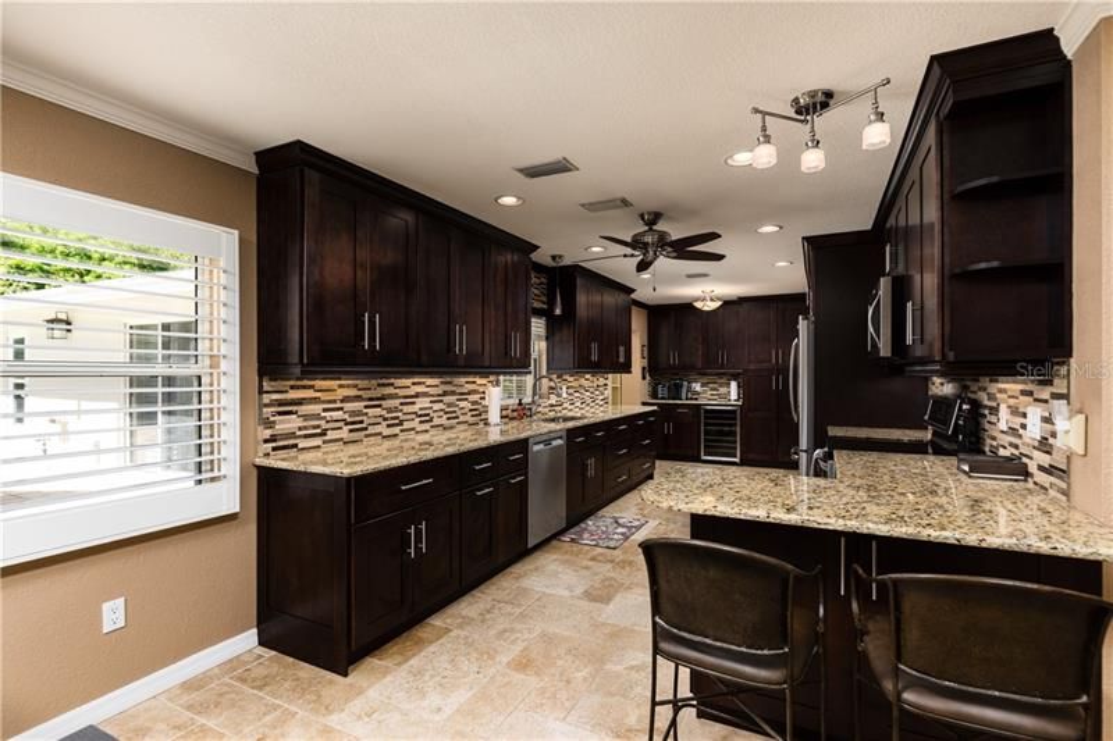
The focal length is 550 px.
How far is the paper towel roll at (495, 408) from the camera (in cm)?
468.4
